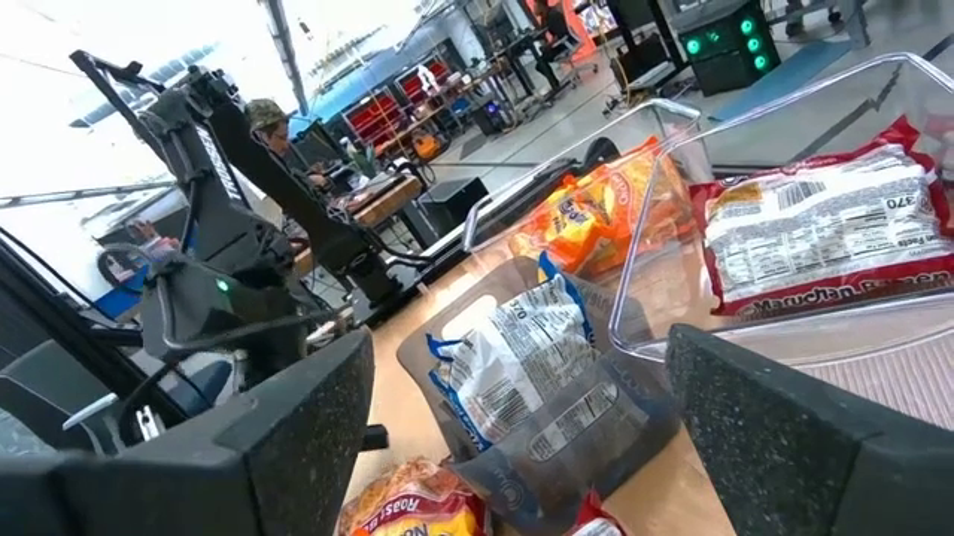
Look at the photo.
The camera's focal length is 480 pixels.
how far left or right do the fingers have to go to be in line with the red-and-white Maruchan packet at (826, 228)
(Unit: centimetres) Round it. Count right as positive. 19
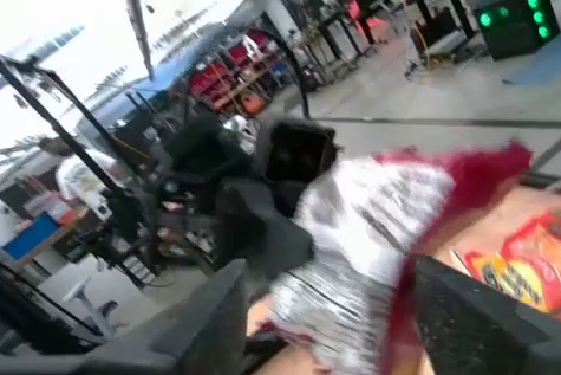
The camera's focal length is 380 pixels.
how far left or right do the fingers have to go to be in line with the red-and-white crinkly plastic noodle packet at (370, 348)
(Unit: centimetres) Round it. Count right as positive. 2
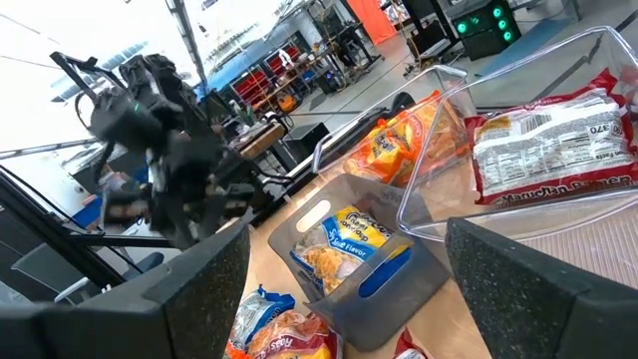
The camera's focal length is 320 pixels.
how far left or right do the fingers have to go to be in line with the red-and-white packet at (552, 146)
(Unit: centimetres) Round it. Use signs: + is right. 19
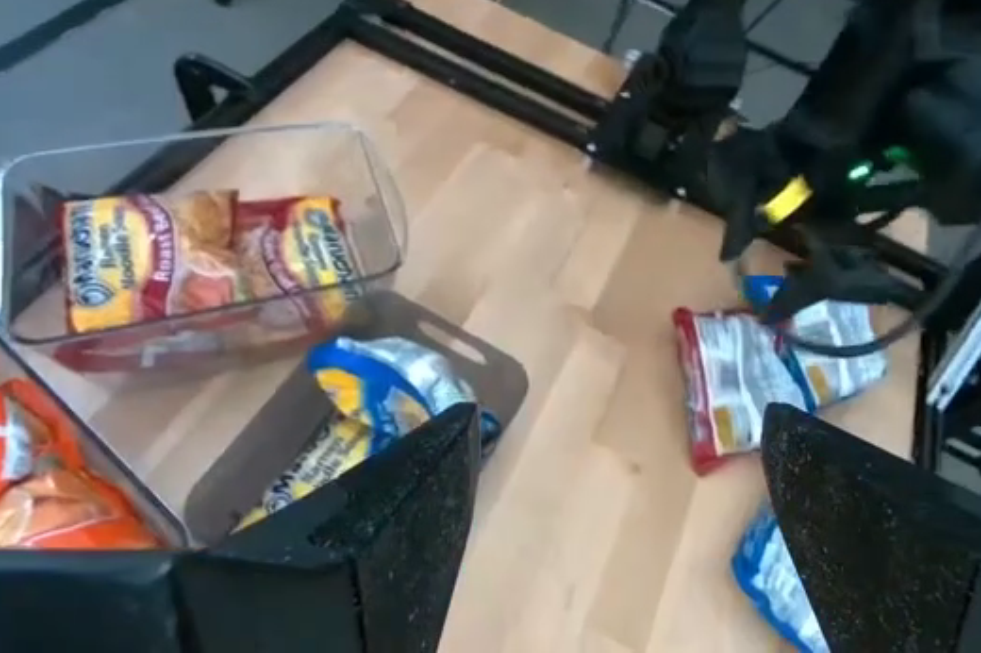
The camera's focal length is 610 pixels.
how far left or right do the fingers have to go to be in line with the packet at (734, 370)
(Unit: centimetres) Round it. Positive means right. 14
